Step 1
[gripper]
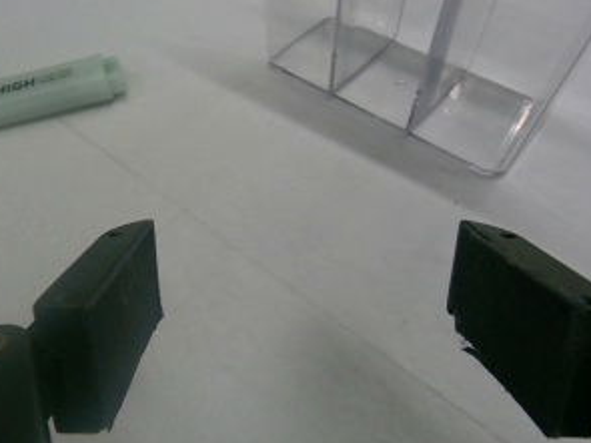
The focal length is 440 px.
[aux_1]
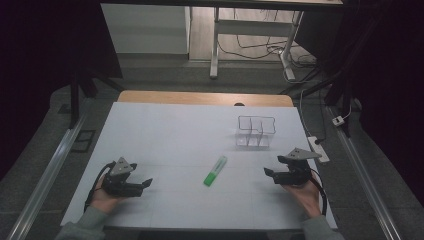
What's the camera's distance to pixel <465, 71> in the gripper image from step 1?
219 millimeters
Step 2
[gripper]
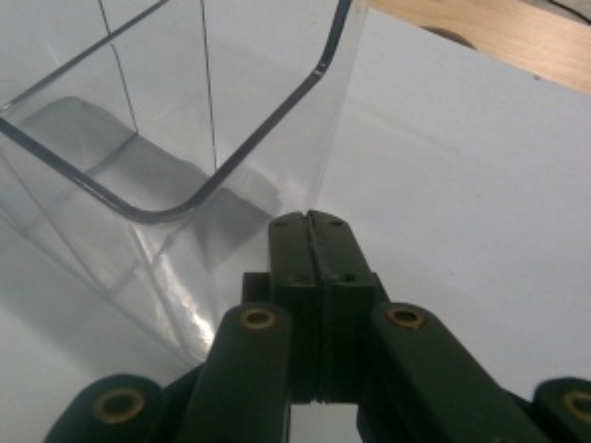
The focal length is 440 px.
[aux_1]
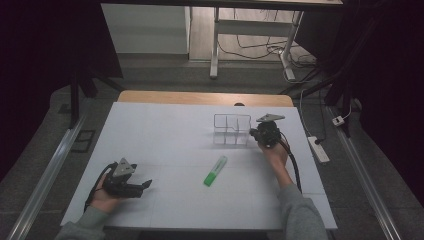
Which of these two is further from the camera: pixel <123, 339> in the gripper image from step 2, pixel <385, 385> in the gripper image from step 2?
pixel <123, 339> in the gripper image from step 2
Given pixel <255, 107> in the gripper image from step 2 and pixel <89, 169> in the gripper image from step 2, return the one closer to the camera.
pixel <89, 169> in the gripper image from step 2
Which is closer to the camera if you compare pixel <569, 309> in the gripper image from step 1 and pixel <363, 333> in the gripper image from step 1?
pixel <569, 309> in the gripper image from step 1
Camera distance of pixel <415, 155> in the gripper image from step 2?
187 millimeters
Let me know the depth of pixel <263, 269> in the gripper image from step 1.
160 millimeters
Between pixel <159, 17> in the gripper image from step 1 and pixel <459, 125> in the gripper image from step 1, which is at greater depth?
pixel <159, 17> in the gripper image from step 1
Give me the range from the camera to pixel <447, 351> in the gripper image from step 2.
64 millimeters
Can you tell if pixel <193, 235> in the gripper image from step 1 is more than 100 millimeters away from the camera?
yes
